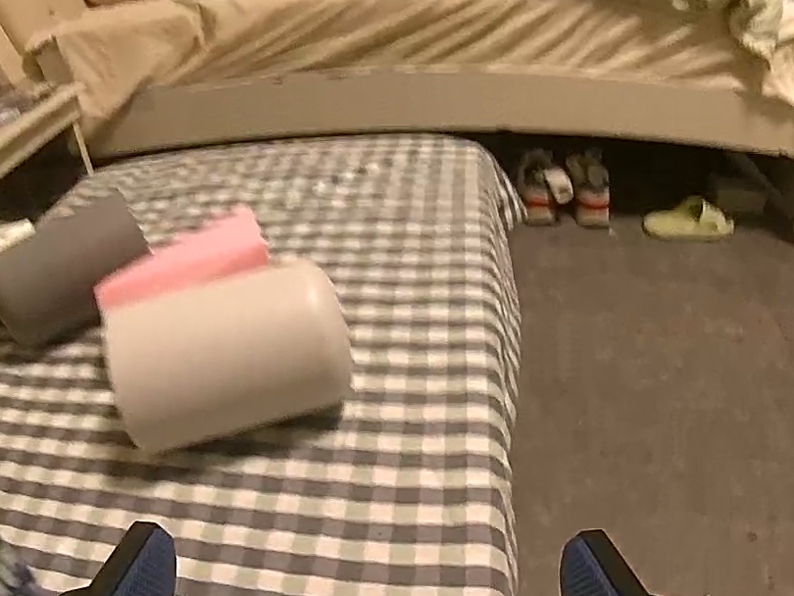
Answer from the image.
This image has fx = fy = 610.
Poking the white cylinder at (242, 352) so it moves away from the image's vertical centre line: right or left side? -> right
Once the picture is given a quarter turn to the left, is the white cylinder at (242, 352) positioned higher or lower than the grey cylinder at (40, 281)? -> higher
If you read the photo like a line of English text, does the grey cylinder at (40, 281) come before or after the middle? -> before
